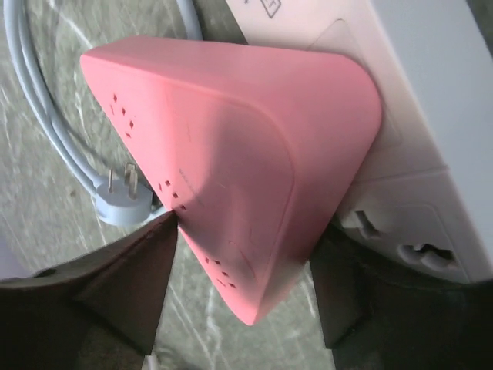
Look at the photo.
Which way would a fan aimed from the white power strip located at (400, 139) at the pink triangular plug adapter located at (232, 170) push the air, right or left as seen by the camera?
A. left B. right
Answer: A
Suppose a tracker confused the two and placed the white power strip located at (400, 139) at the pink triangular plug adapter located at (232, 170)'s location. In the image, is its error toward the right or left?
A. left B. right
Answer: A
